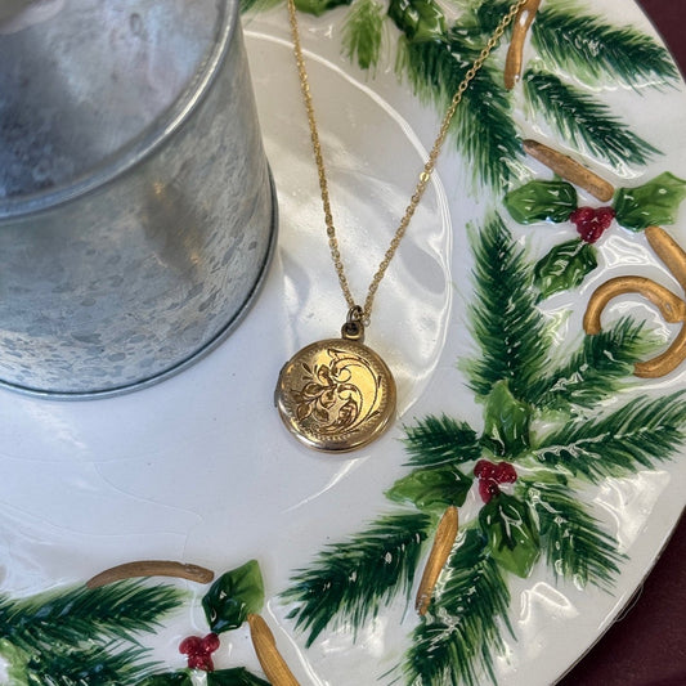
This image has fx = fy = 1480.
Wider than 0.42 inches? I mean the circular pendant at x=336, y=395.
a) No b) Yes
b)

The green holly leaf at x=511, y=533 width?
0.3 inches

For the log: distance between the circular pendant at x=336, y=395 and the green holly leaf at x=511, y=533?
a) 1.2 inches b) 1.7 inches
b)

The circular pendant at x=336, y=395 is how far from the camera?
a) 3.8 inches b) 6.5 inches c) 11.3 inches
c)

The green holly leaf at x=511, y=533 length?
0.6 inches

